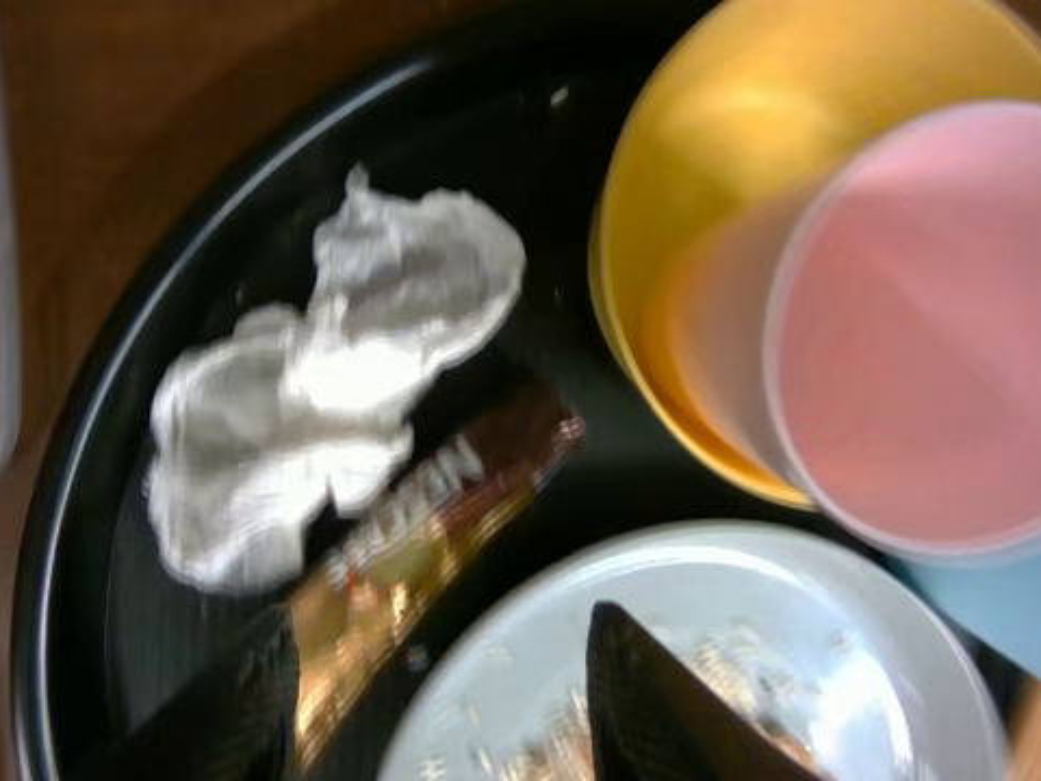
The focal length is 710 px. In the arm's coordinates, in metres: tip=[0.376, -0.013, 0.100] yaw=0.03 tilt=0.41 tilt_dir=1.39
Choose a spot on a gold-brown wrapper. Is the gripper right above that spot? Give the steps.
Gold-brown wrapper: pixel (428, 532)
Where the gripper would land: (412, 496)
Offset right in the image ≈ 0.005 m
Offset up in the image ≈ -0.010 m
Image right, in the arm's axes = (cos(yaw), sin(yaw)) = (cos(0.03), sin(0.03)) = (1.000, 0.030)
Image up, in the arm's axes = (-sin(yaw), cos(yaw)) = (-0.030, 1.000)
Move = offset right · image right + offset up · image up = 0.005 · (1.000, 0.030) + (-0.010) · (-0.030, 1.000) = (0.005, -0.010) m
Goal = tip + move = (0.376, -0.013) + (0.005, -0.010) = (0.381, -0.023) m
Distance to move = √(0.005² + (-0.010)²) = 0.011 m
Lined up (within 0.02 m)? 0.011 < 0.02, so yes
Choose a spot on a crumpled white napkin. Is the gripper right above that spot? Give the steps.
Crumpled white napkin: pixel (339, 372)
Where the gripper would land: (412, 496)
Offset right in the image ≈ -0.018 m
Offset up in the image ≈ 0.035 m
Image right, in the arm's axes = (cos(yaw), sin(yaw)) = (cos(0.03), sin(0.03)) = (1.000, 0.030)
Image up, in the arm's axes = (-sin(yaw), cos(yaw)) = (-0.030, 1.000)
Move = offset right · image right + offset up · image up = -0.018 · (1.000, 0.030) + 0.035 · (-0.030, 1.000) = (-0.019, 0.034) m
Goal = tip + move = (0.376, -0.013) + (-0.019, 0.034) = (0.357, 0.021) m
Distance to move = √((-0.019)² + 0.034²) = 0.039 m
Lined up (within 0.02 m)? 0.039 ≥ 0.02, so no
